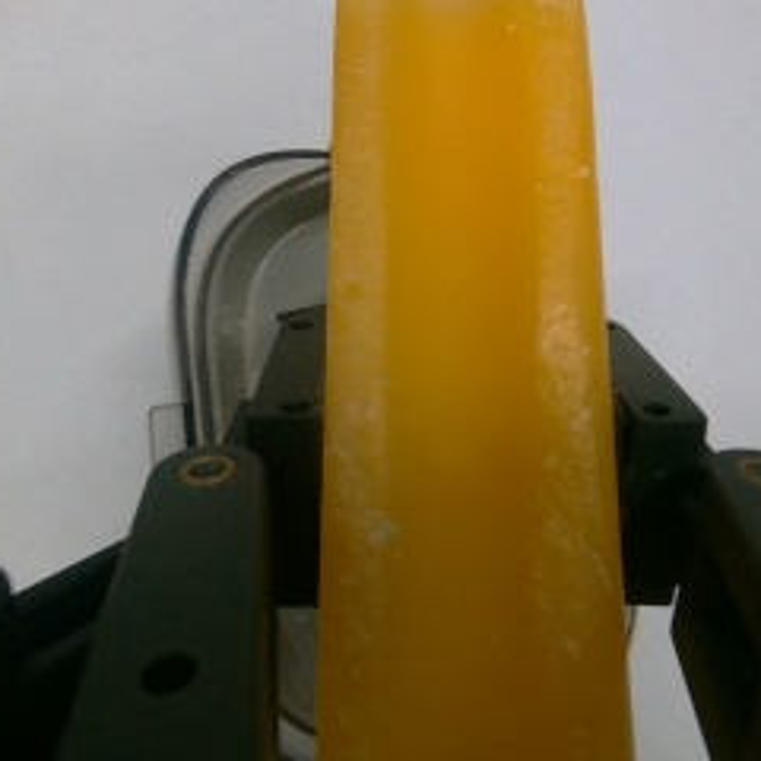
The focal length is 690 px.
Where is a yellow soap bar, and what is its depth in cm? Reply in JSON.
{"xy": [470, 594], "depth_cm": 7.1}
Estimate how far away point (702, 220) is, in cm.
20.1
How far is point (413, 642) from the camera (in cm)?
7.0
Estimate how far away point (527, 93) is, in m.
0.082
